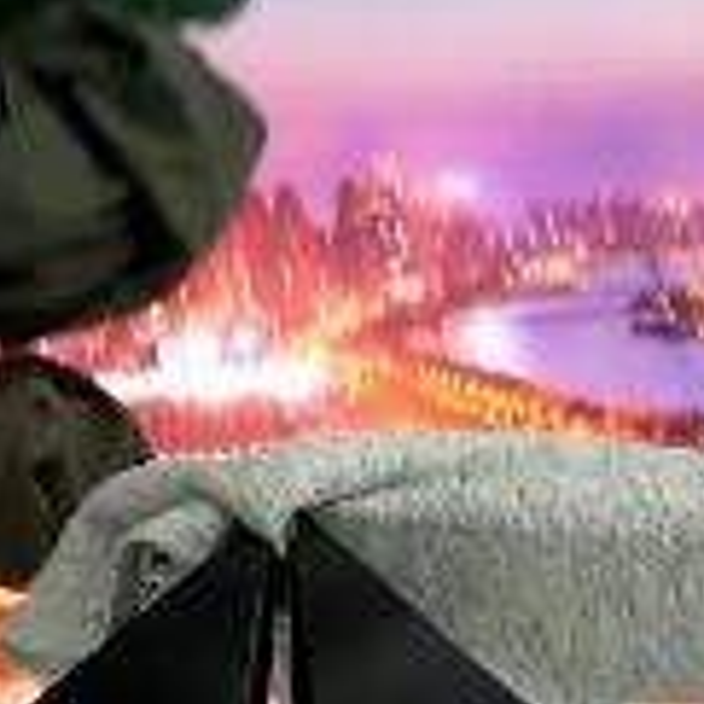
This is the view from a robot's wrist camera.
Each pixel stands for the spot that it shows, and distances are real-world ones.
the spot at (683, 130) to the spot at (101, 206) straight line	367 mm
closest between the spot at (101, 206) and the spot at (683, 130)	The spot at (101, 206)
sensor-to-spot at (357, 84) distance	846 mm
